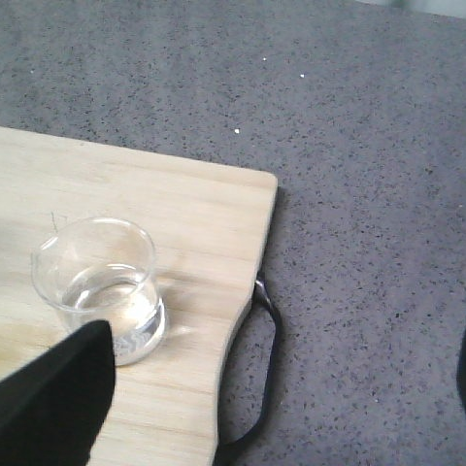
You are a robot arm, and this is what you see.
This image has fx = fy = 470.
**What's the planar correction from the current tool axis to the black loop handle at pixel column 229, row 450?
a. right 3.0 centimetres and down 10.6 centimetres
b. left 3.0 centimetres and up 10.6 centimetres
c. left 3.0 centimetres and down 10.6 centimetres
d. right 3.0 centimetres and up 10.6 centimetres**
c

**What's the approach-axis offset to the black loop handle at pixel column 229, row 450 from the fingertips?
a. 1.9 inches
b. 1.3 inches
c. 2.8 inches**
c

